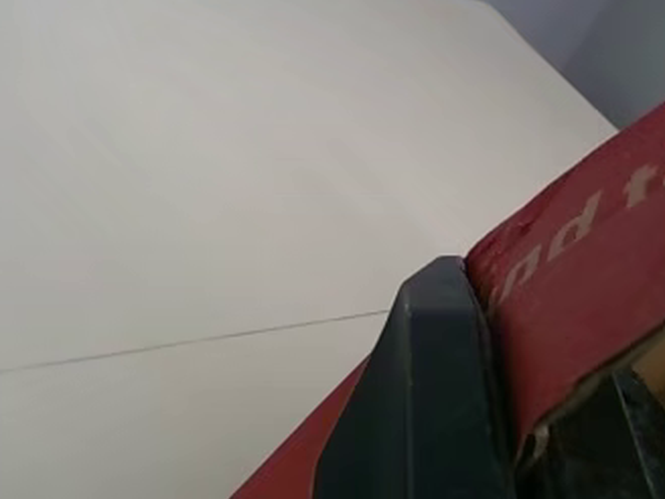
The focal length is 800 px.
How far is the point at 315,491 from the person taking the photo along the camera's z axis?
0.066m

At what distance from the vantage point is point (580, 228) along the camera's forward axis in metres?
0.070

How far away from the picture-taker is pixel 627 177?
6.8cm

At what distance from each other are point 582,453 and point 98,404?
22.2 cm

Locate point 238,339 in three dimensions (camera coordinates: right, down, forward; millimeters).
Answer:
(-35, 34, 310)

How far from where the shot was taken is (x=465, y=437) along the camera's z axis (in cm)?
6.2

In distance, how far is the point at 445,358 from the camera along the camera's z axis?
6.7 cm

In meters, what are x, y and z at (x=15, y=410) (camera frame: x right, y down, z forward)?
(-0.093, 0.047, 0.246)

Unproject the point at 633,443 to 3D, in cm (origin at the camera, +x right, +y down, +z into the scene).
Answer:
(2.4, 1.6, 6.3)

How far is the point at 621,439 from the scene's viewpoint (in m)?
0.063

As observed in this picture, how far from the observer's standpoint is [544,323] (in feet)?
0.224

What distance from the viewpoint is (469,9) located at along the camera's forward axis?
83.4 centimetres

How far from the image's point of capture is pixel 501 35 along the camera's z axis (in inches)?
32.18
